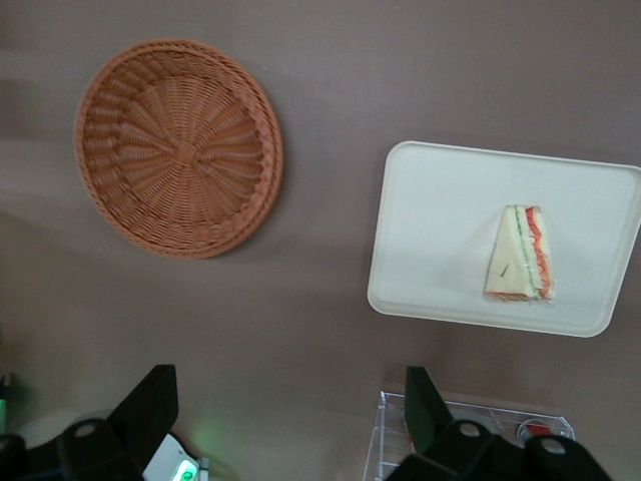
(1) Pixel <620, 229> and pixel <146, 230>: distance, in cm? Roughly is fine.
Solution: ~70 cm
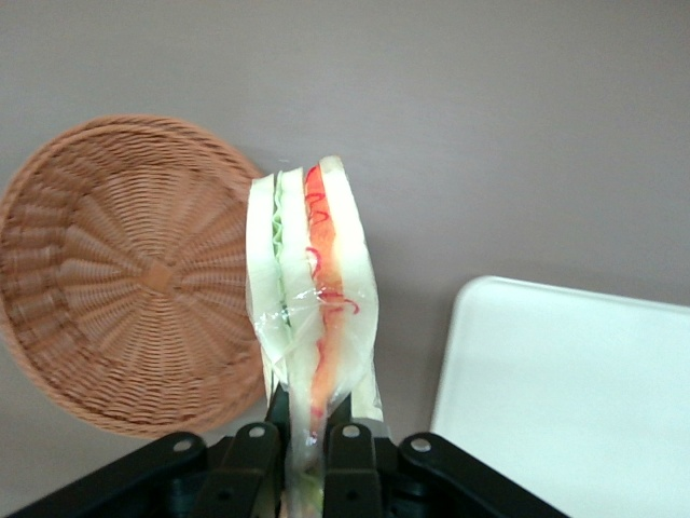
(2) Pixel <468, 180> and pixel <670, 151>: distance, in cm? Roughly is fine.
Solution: ~19 cm
